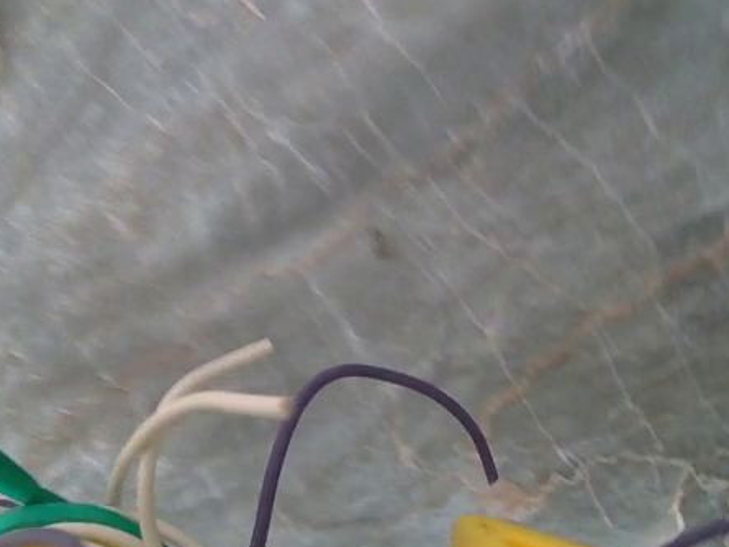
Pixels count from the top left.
Question: Tell me how far into the scene the surface at column 333, row 130 sits, measured from the camera. In m, please. Reply in plain English.
Answer: The distance between the camera and the surface at column 333, row 130 comes out to 0.156 m.

Question: From this vantage point, how far off is the surface at column 719, row 89? In m, please. Reply in plain English.
Answer: From where the picture was taken, the surface at column 719, row 89 is about 0.120 m away.

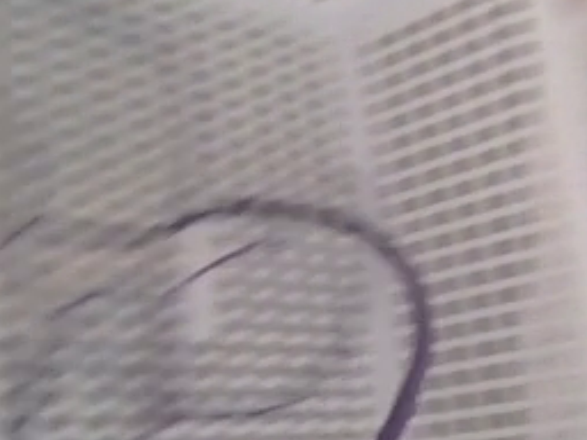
Question: Tell me how far into the scene the surface at column 322, row 120 sits, measured from the camera. In m, please. Reply in plain English.
Answer: The distance between the camera and the surface at column 322, row 120 comes out to 0.436 m.

Question: From this vantage point, how far off is the surface at column 124, row 292? In m, please. Reply in plain English.
Answer: From where the picture was taken, the surface at column 124, row 292 is about 0.344 m away.

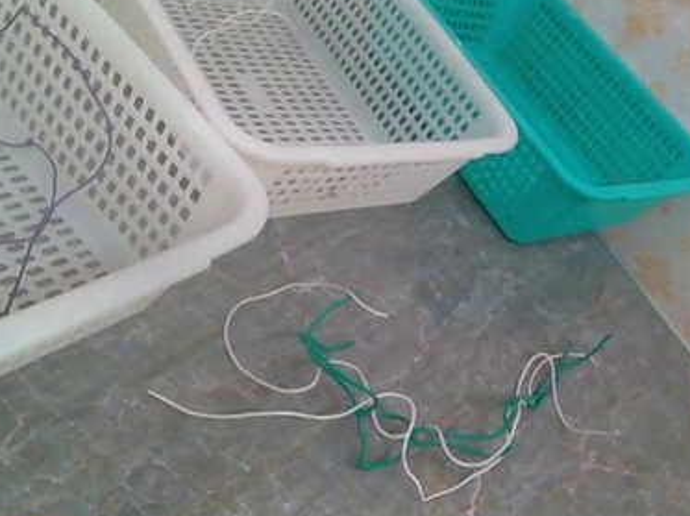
Question: Tell me how far into the scene the surface at column 23, row 442 sits, measured from the camera. In m, please. Reply in plain English.
Answer: The distance between the camera and the surface at column 23, row 442 comes out to 0.370 m.

Question: From this vantage point, how far off is the surface at column 93, row 167? In m, please. Reply in plain English.
Answer: From where the picture was taken, the surface at column 93, row 167 is about 0.460 m away.

